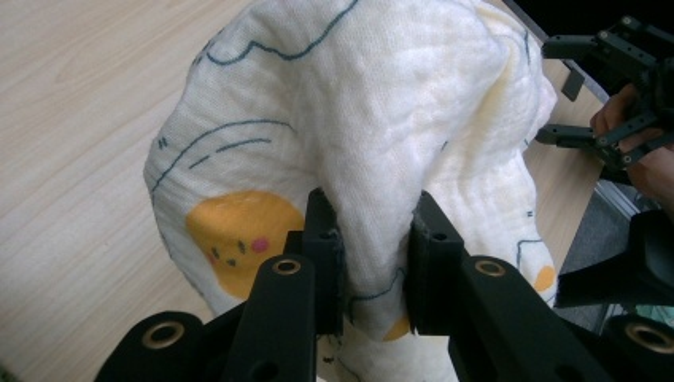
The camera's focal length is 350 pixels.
Operator: how far behind the spot at (123, 284), depth-wise, is the spot at (655, 233)? A rough figure will do.
Robot: Roughly 149 mm.
Operator: Find the cloth. Give the pixel, then the depth in millimeters.
Robot: (358, 159), 80 mm
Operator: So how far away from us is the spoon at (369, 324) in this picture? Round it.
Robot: I can't answer that: there isn't a spoon in the photo.
Operator: How far does the spot at (194, 131) lie from the point of view of this shot? A rough figure will do.
Robot: I'd say 95 mm.
